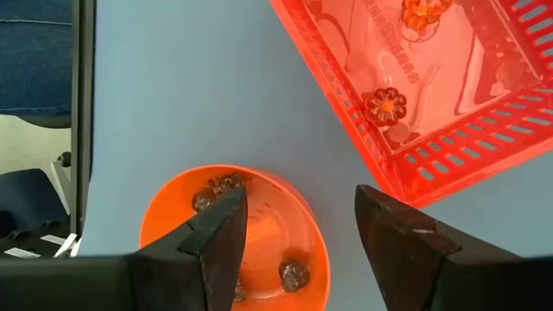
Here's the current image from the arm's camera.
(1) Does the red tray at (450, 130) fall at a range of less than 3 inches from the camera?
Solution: nope
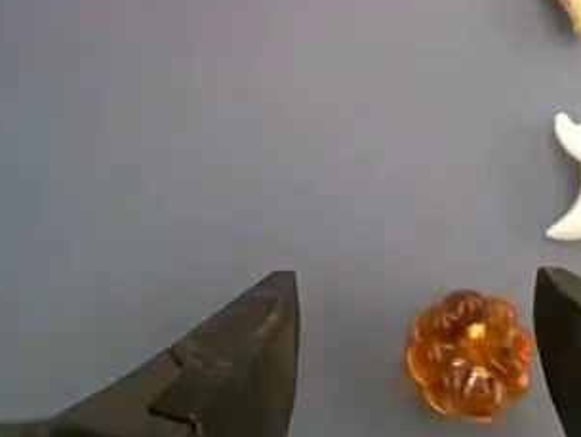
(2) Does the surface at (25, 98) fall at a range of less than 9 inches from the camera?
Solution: yep
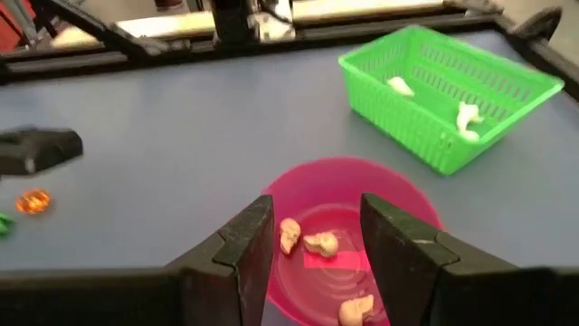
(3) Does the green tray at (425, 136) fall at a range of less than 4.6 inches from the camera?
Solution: nope
